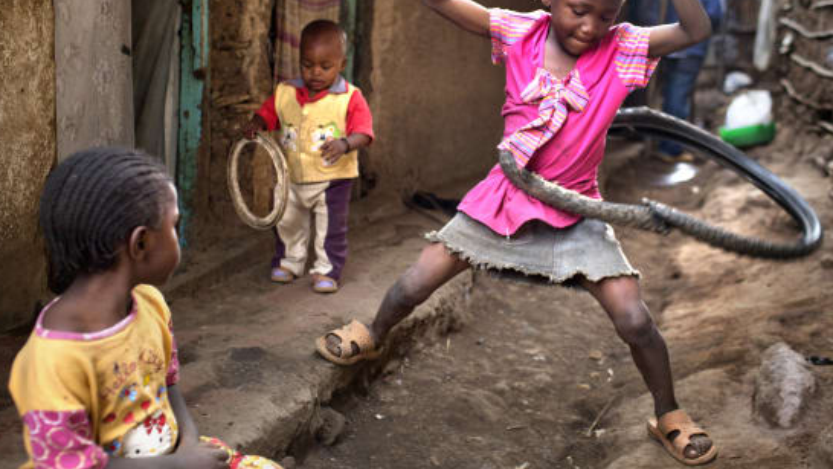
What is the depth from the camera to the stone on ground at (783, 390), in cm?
306.1
